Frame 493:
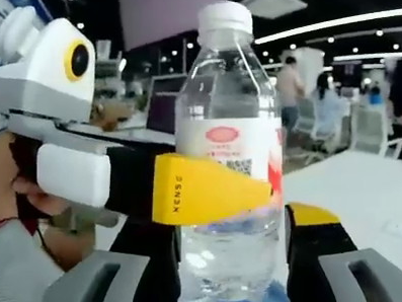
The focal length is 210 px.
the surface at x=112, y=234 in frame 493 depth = 45.9 cm
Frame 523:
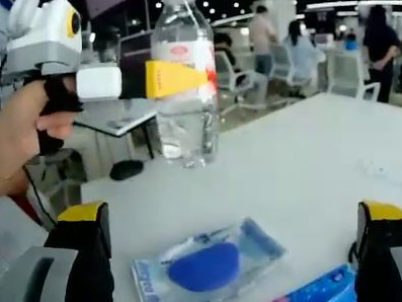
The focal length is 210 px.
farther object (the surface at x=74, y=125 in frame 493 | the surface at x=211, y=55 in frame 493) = the surface at x=74, y=125 in frame 493
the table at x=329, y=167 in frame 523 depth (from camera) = 44.2 cm
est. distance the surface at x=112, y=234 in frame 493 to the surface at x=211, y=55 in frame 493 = 49.1 cm
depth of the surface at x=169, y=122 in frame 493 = 77.0 cm
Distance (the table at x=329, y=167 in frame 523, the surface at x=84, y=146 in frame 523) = 159.8 cm
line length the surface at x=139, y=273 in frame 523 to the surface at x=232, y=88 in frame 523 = 256.5 cm
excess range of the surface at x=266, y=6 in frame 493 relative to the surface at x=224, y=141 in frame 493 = 254.3 cm
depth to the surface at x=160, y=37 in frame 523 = 15.2 cm
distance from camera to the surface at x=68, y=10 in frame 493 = 289.3 cm
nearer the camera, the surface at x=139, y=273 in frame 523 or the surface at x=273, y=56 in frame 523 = the surface at x=139, y=273 in frame 523
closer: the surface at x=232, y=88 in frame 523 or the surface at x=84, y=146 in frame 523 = the surface at x=84, y=146 in frame 523
